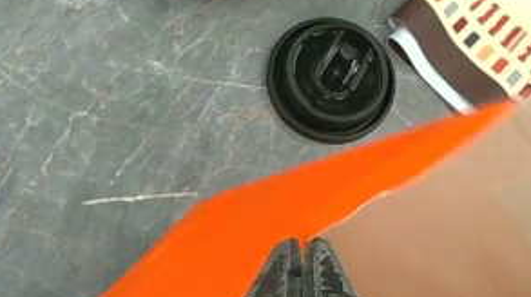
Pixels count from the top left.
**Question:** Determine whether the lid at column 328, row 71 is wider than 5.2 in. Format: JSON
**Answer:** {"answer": false}

